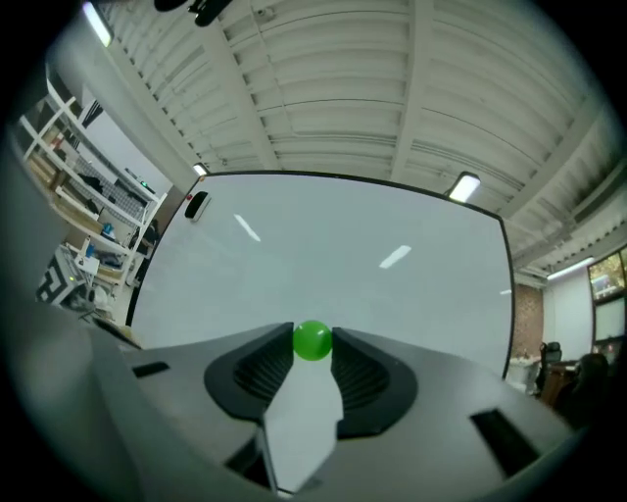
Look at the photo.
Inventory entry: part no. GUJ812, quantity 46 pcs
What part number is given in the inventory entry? GUJ812
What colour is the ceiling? The ceiling is white.
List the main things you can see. Gripper, small round object, whiteboard, eraser, shelves, ceiling lights
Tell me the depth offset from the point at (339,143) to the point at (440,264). about -1.129 meters
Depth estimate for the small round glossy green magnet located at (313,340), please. about 0.098 meters
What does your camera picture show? My gripper is holding a small round object in front of a large whiteboard in a room with a beamed ceiling and shelves on the left.
